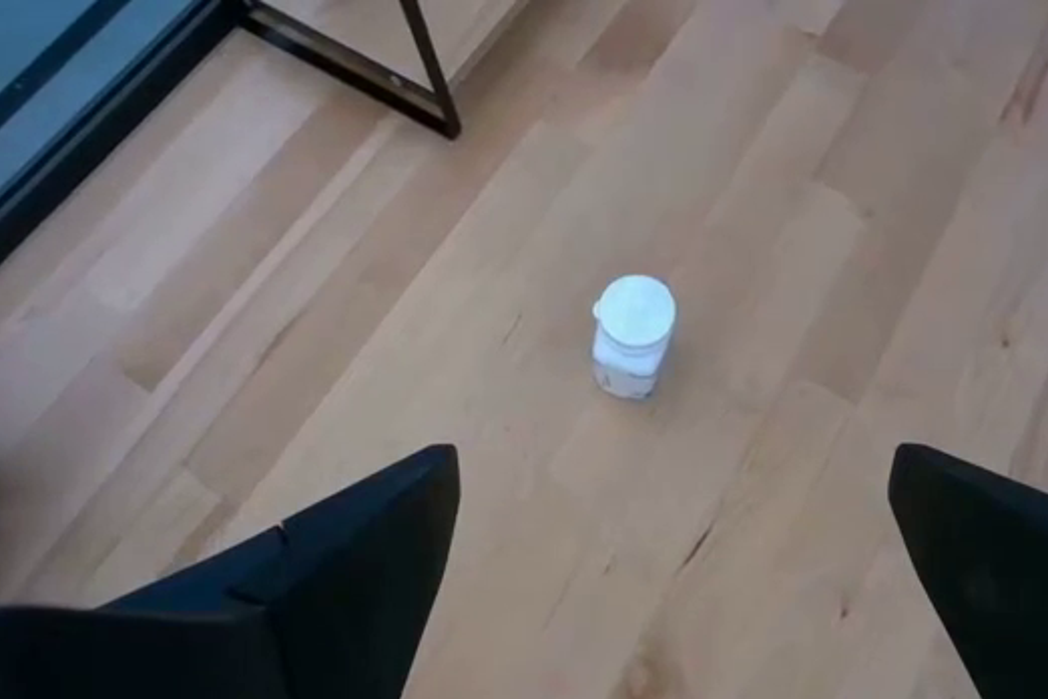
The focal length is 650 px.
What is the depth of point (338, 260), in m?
0.429
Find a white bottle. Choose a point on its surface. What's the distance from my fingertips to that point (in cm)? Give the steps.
Where the fingertips would meet: pixel (672, 482), depth ≈ 11.0 cm
White bottle: pixel (635, 310), depth ≈ 32.8 cm
Forward = object depth − fingertip depth = 32.8 − 11.0 = 21.8 cm
Right of the fingertips ≈ 0.2 cm
Down from the fingertips ≈ -4.8 cm
Total distance = √(forward² + right² + down²) = √(21.8² + 0.2² + (-4.8)²) = 22.3 cm
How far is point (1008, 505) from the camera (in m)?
0.080
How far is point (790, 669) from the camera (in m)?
0.354
